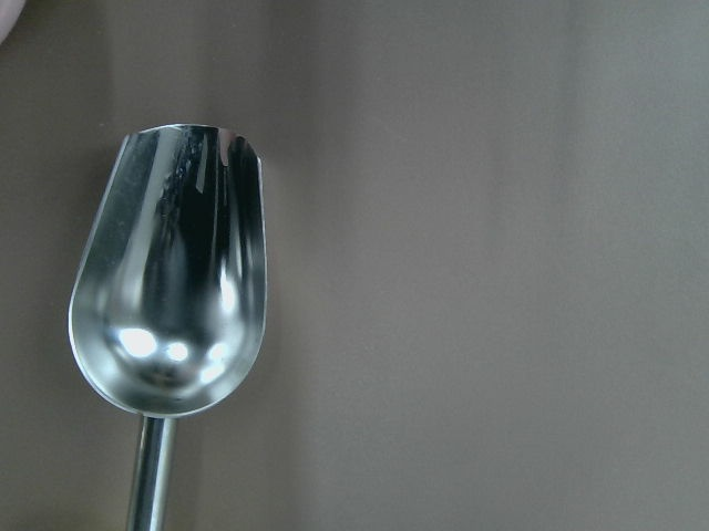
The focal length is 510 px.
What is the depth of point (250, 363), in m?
0.253
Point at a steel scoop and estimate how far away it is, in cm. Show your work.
Location: (168, 304)
Edges: (69, 328), (264, 328)
Size in pixels = 264 - 69 = 195 px
True size: about 9.5 cm
Depth = focal length * true size / size in pixels = 510 * 9.5 / 195 = 24.8 cm
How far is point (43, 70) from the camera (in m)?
0.271
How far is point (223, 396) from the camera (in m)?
0.253
